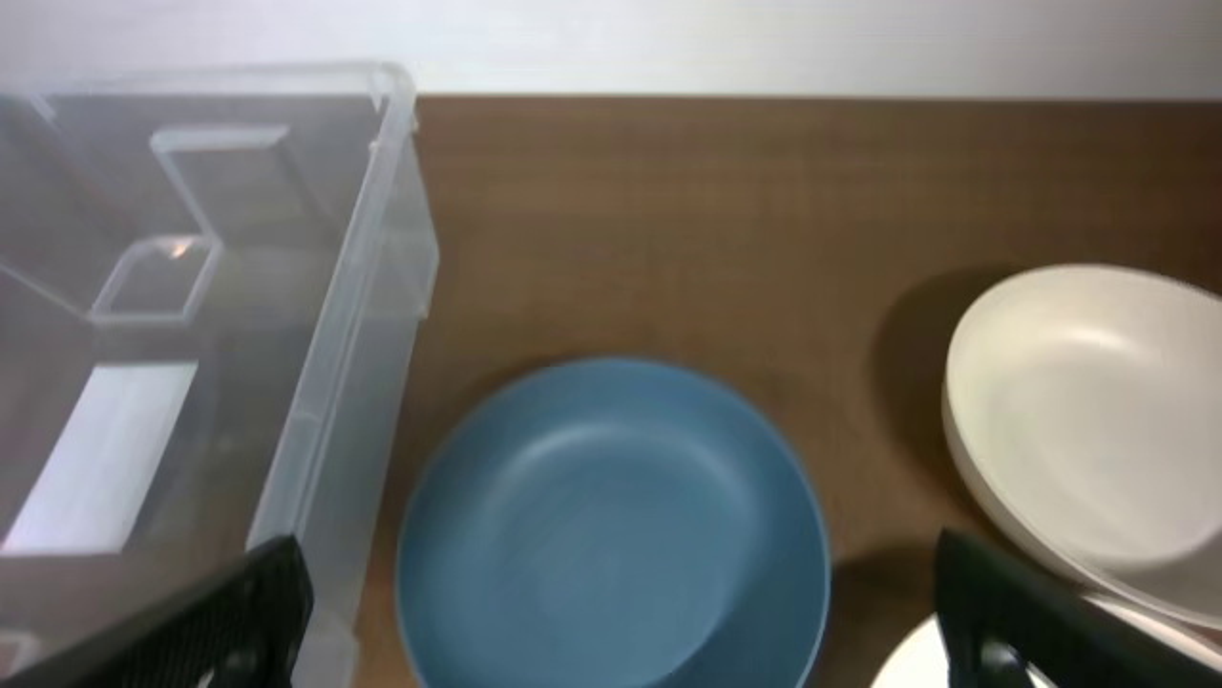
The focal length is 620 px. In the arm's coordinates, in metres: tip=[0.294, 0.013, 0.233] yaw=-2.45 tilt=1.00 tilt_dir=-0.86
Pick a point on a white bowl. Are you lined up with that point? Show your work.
White bowl: at (1083, 362)
Spot straight below the gripper: (624, 686)
Offset right in the picture ≈ 0.287 m
Offset up in the picture ≈ 0.178 m
Picture right, in the arm's axes = (cos(yaw), sin(yaw)) = (cos(-2.45), sin(-2.45)) = (-0.770, -0.638)
Picture up, in the arm's axes = (-sin(yaw), cos(yaw)) = (0.638, -0.770)
Move = offset right × picture right + offset up × picture up = 0.287 × (-0.770, -0.638) + 0.178 × (0.638, -0.770) = (-0.107, -0.320) m
New position = tip + move = (0.294, 0.013) + (-0.107, -0.320) = (0.187, -0.307) m
Distance to move = √((-0.107)² + (-0.320)²) = 0.337 m
Lined up (within 0.02 m)? 0.337 ≥ 0.02, so no
